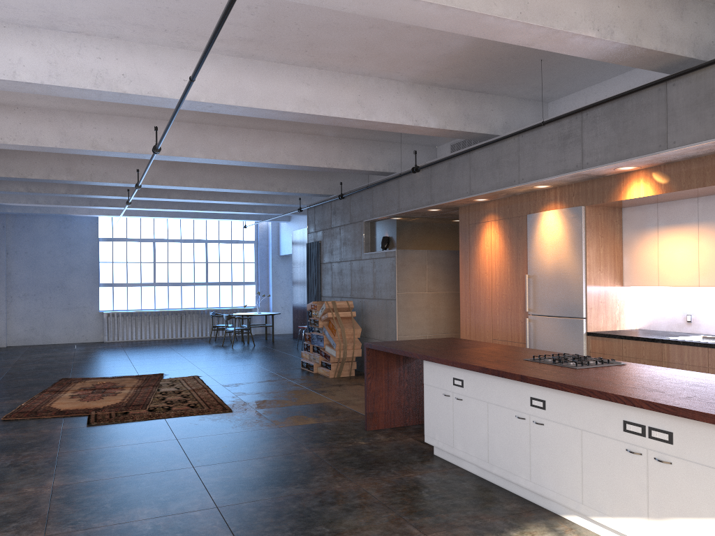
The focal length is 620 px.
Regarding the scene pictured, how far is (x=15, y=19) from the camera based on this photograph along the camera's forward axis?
5.43 meters

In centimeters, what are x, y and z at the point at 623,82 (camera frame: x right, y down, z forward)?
(273, -226, 703)

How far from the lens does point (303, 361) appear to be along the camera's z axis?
11641 millimetres

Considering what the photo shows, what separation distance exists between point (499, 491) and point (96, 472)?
345 cm

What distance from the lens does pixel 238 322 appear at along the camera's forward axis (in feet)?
63.6

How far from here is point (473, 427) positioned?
5096mm

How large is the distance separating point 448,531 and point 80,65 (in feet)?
17.0

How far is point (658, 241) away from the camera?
662cm

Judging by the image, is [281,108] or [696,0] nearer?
[696,0]

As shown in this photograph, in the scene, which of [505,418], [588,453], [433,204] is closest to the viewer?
[588,453]

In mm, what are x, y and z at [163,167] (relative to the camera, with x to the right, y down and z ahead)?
(-4100, -2131, 11513)

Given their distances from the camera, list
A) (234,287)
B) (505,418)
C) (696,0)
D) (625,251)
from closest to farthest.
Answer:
(505,418) < (696,0) < (625,251) < (234,287)

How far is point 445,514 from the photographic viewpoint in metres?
4.31

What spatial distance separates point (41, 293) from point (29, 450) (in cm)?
1258

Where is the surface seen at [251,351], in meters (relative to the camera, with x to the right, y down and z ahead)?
(-3.16, 1.67, 14.78)

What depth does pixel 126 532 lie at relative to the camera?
406 cm

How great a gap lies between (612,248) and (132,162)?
855 centimetres

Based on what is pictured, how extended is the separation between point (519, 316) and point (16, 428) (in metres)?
6.10

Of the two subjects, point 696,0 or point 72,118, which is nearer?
point 696,0

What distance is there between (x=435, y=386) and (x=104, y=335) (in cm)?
1460

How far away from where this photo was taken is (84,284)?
1756 centimetres

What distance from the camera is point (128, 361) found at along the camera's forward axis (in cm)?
1305
